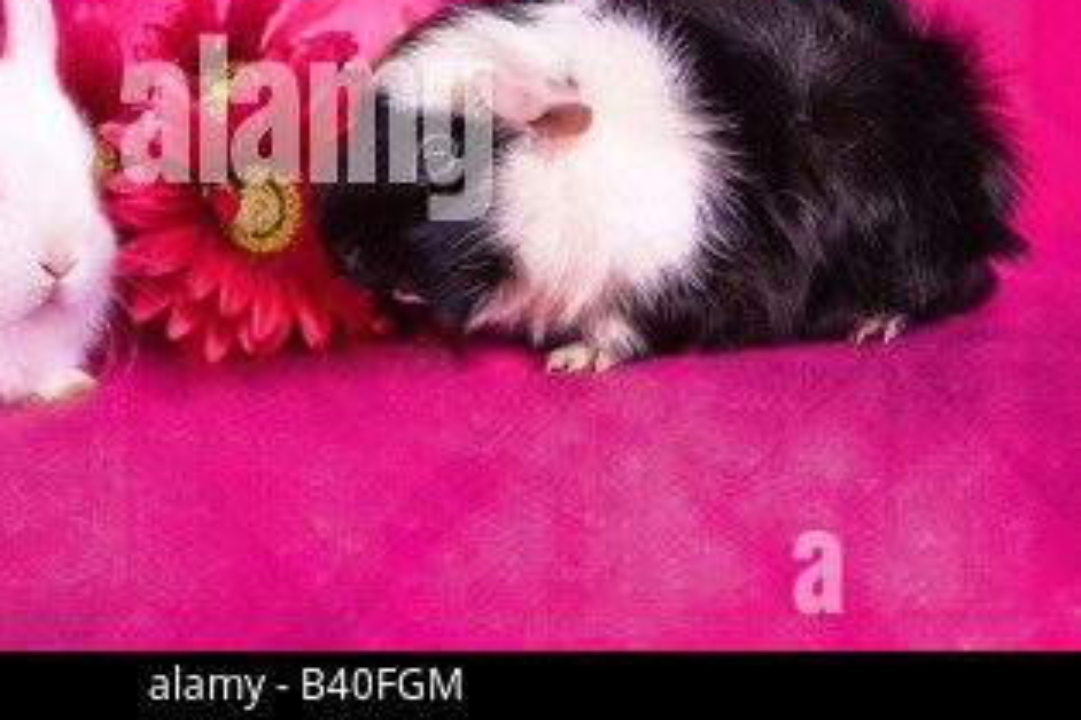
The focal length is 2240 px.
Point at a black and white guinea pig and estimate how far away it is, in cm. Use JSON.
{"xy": [679, 167], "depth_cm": 70.2}
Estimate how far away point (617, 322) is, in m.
0.713
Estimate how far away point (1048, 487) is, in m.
0.639
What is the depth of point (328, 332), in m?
0.732
